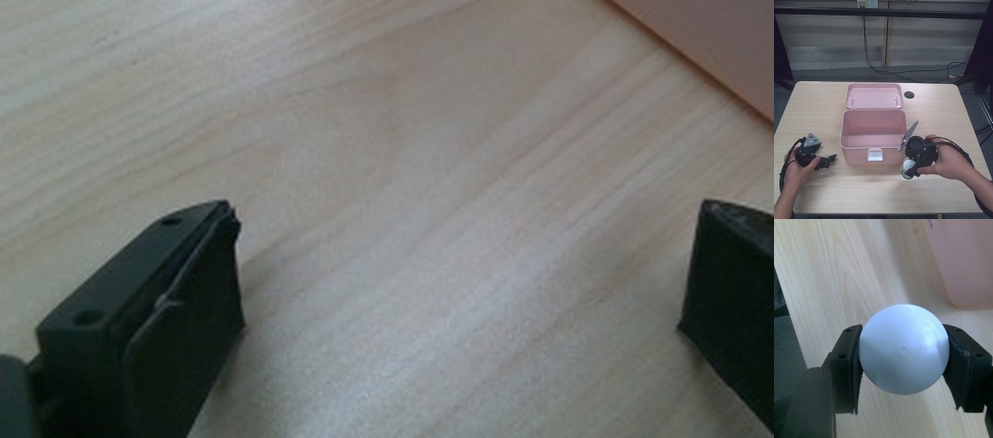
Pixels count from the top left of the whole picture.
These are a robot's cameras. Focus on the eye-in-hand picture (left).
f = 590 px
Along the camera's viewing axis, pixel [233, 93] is 12.9 cm out.
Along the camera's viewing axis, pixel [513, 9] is 13.9 cm out.
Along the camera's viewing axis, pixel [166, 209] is 11.7 cm out.
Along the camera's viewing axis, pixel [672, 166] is 12.0 cm out.
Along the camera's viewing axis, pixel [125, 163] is 12.2 cm out.
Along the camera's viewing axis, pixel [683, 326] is 10.5 cm out.
